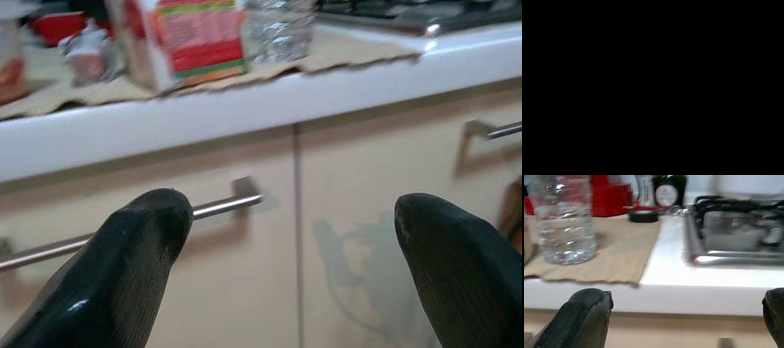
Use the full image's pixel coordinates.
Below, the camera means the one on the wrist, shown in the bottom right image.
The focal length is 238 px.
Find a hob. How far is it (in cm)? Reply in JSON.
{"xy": [764, 238], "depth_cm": 30.3}
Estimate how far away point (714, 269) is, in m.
0.276
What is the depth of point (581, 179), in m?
0.252
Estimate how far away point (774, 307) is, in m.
0.094
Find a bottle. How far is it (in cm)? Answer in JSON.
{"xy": [561, 210], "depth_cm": 25.6}
